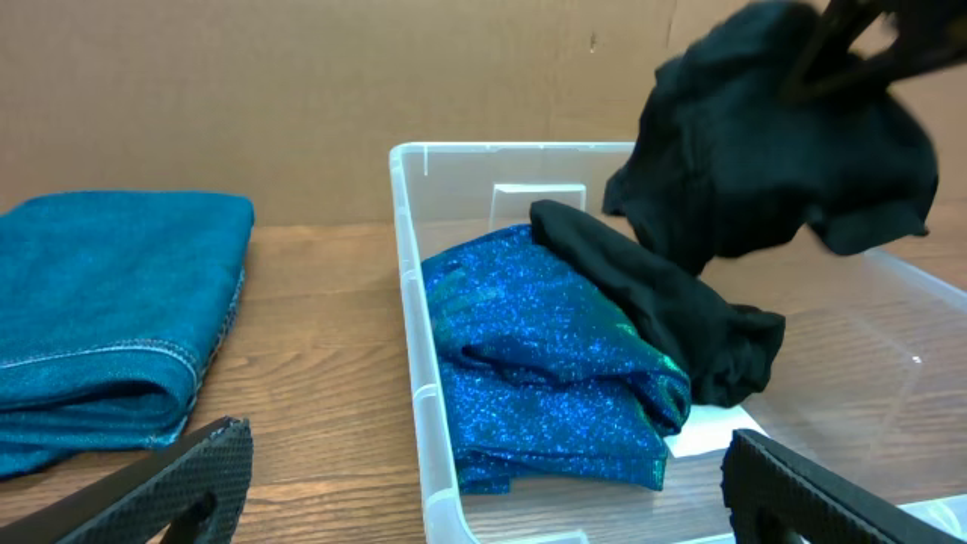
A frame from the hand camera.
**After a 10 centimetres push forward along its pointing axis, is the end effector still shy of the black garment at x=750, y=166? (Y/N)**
Y.

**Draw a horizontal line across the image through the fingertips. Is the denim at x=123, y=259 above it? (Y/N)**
Y.

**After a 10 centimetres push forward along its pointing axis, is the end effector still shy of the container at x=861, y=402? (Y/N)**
Y.

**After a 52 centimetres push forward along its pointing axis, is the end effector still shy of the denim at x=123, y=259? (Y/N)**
N.

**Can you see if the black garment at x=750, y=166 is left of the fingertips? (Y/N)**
N.

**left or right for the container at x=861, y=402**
right

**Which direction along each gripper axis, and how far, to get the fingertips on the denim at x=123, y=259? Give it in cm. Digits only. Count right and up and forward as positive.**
(-28.9, -8.8, 28.0)

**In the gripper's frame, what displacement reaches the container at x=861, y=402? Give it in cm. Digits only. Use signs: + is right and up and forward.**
(25.3, -15.0, 18.5)

